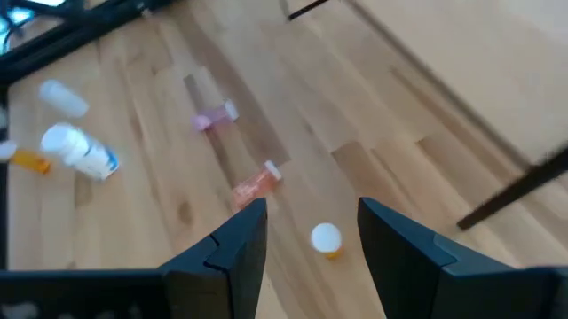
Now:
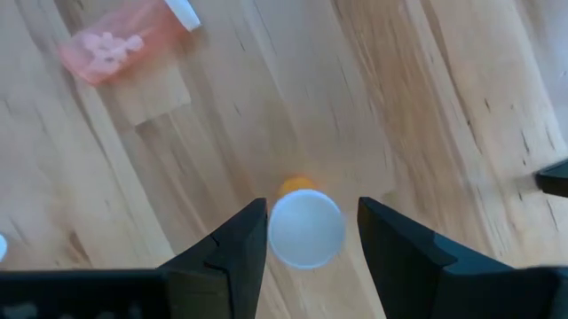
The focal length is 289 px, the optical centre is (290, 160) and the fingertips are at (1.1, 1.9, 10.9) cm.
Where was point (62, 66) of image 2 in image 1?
[226, 201]
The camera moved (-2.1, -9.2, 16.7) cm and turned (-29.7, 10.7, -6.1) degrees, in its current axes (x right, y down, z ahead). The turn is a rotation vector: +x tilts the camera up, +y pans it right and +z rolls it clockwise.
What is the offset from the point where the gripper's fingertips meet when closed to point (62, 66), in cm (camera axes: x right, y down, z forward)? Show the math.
In image 1: (226, 201)
Lens distortion: small
Corrected for the turn = (226, 201) rotated by (29.7, -10.7, 6.1) degrees = (162, 31)
Parallax in x = 162 - 62 = 100 px
Pixels from centre = 162 - 290 = -128 px
Depth = (focal length * move right - pixels from centre * move ahead) / parallax = (289 * (-2.1) - (-128) * 16.7) / 100 = (-606.9 - (-2137.6)) / 100 = 1530.7 / 100 = 15.3 cm
Right of the camera ≈ -12.3 cm
Down from the camera ≈ -5.0 cm
Offset = (right, down, depth) - fingertips = (-12.3, -5.0, 15.3) - (1.1, 1.9, 10.9) = (-13.4, -6.9, 4.4) cm
Between the fingers? no
